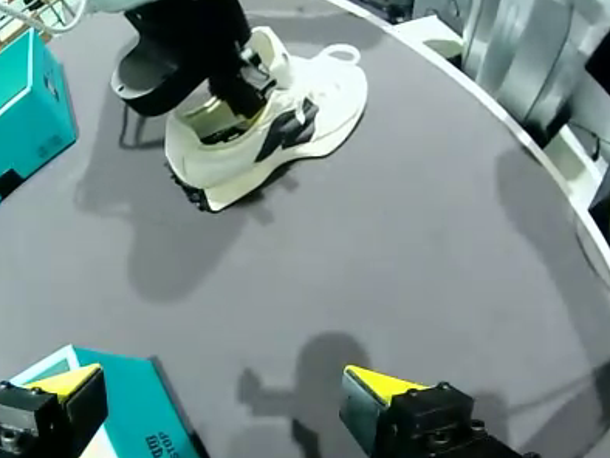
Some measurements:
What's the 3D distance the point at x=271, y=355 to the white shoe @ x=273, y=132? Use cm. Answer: That's roughly 23.1 centimeters.
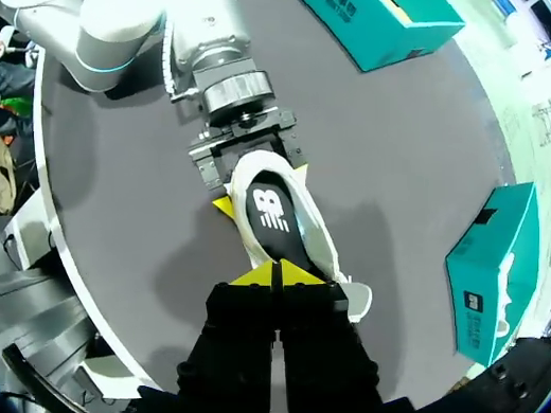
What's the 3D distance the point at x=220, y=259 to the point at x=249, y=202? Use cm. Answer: That's roughly 9.7 centimeters.
